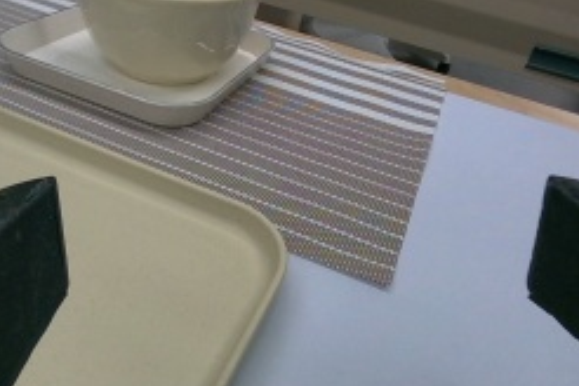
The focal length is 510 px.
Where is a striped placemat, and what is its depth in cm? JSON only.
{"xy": [311, 147], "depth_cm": 30.1}
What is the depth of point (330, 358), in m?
0.183
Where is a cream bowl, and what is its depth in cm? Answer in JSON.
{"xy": [168, 20], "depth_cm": 28.3}
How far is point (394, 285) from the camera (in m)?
0.217
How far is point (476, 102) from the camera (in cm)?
39.0
